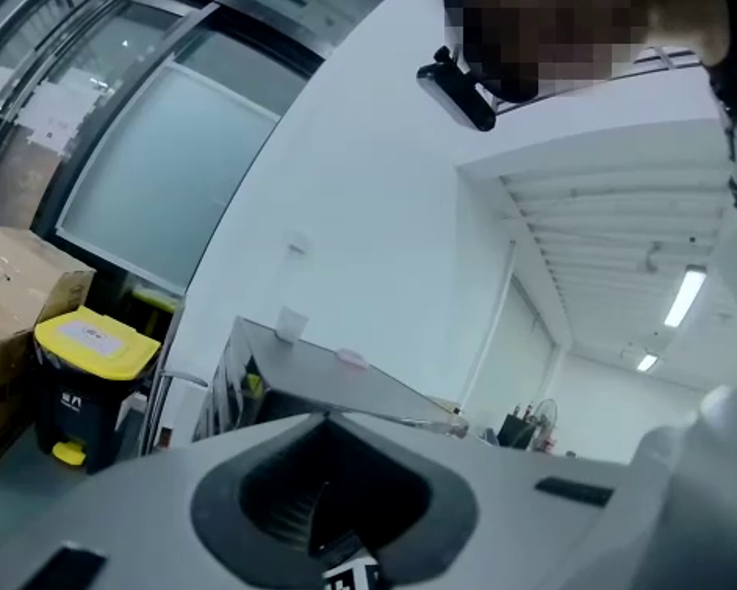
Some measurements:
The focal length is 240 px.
lens-to-spot at pixel (x=485, y=182) distance: 6.0 ft
greater camera distance (the spot at pixel (x=276, y=293), the spot at pixel (x=442, y=330)): The spot at pixel (x=442, y=330)
camera-to-spot at pixel (x=180, y=388) distance: 2.6 ft
the spot at pixel (x=357, y=323) distance from lens: 4.3 ft
more remote of the spot at pixel (x=271, y=413) and the spot at pixel (x=535, y=279): The spot at pixel (x=535, y=279)
3D distance between the spot at pixel (x=276, y=293) and the spot at pixel (x=271, y=413): 2.8 ft
